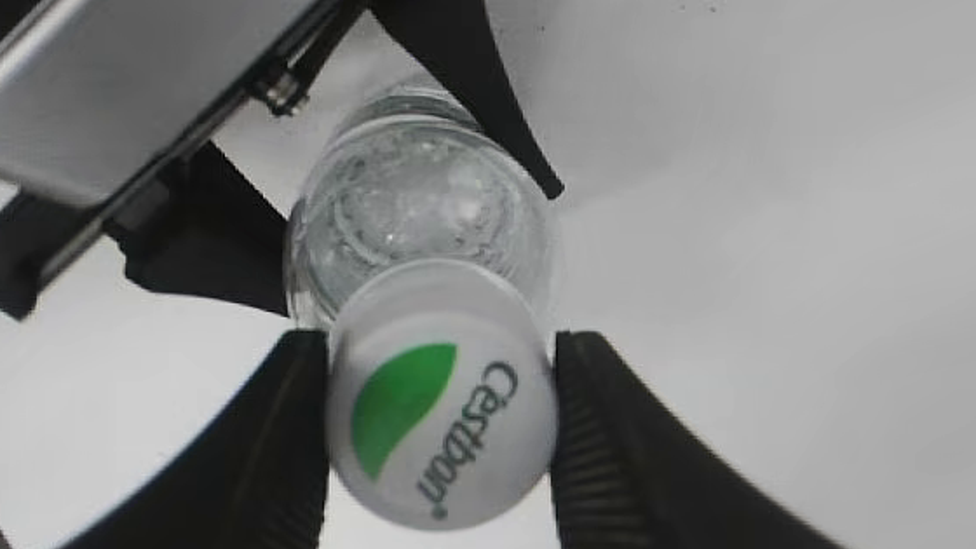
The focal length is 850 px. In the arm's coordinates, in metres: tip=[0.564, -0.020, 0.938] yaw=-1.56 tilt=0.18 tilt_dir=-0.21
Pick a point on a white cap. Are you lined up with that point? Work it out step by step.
White cap: pixel (440, 420)
Where the gripper would land: (444, 396)
Gap right in the image ≈ -0.001 m
Gap up in the image ≈ 0.002 m
Image right, in the arm's axes = (cos(yaw), sin(yaw)) = (cos(-1.56), sin(-1.56)) = (0.011, -1.000)
Image up, in the arm's axes = (-sin(yaw), cos(yaw)) = (1.000, 0.011)
Move = gap right × image right + gap up × image up = -0.001 × (0.011, -1.000) + 0.002 × (1.000, 0.011) = (0.002, 0.001) m
Goal = tip + move = (0.564, -0.020) + (0.002, 0.001) = (0.566, -0.019) m
Distance to move = √(0.002² + 0.001²) = 0.002 m
Lined up (within 0.02 m)? 0.002 < 0.02, so yes
